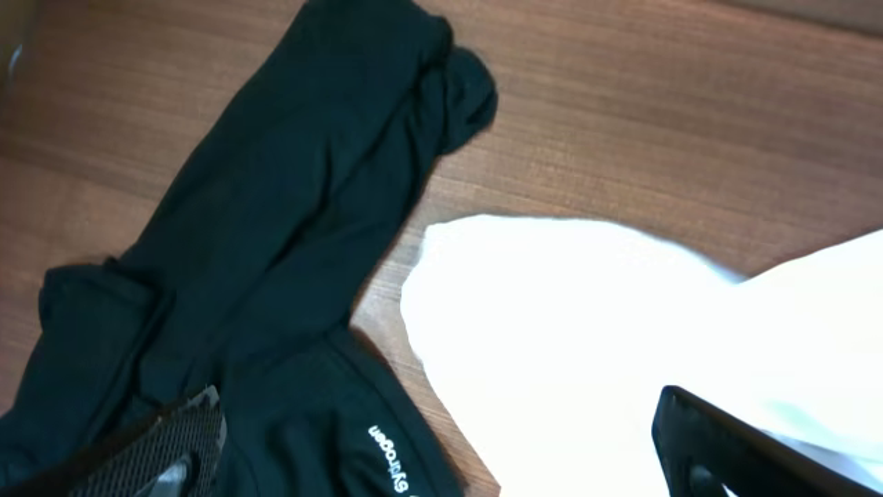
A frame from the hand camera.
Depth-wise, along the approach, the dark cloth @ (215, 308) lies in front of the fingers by 8.2in.
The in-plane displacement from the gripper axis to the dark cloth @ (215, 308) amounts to 6.6in to the left and 4.5in down.
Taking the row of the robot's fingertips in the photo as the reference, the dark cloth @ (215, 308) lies above it.
